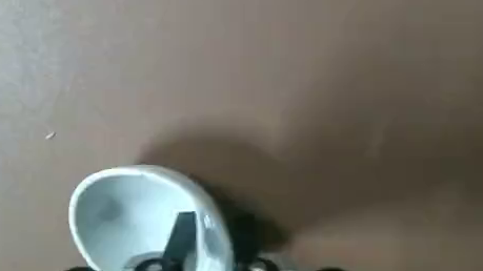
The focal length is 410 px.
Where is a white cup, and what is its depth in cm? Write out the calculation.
Location: (124, 209)
Endpoints: (71, 201), (233, 259)
Apparent size = √((233 − 71)² + (259 − 201)²) = 172 px
Physical size ≈ 6.1 cm
Depth = focal length × physical size ÷ apparent size = 410 × 6.1 ÷ 172 = 14.5 cm
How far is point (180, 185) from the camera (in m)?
0.138
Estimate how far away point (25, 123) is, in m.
0.164
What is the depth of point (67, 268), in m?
0.195
